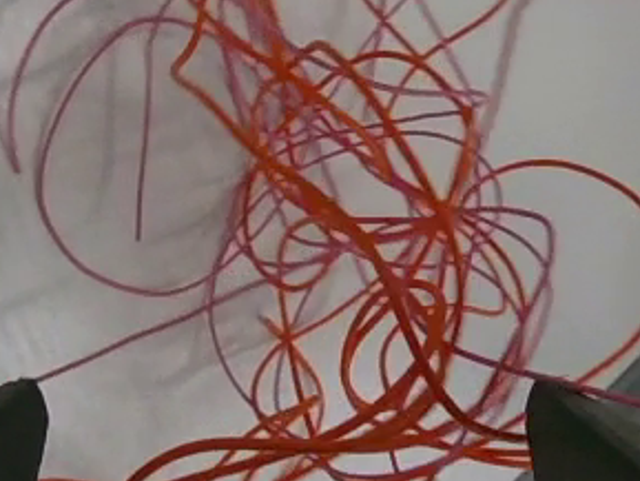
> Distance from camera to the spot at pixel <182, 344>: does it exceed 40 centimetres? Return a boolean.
False
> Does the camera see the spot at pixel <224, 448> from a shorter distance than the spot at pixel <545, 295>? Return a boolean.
True
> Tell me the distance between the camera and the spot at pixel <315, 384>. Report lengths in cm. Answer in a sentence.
The distance between the lens and the spot at pixel <315, 384> is 26.5 centimetres.
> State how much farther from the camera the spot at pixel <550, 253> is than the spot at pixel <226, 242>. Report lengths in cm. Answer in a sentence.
The spot at pixel <550, 253> is farther from the camera than the spot at pixel <226, 242> by 11.8 centimetres.
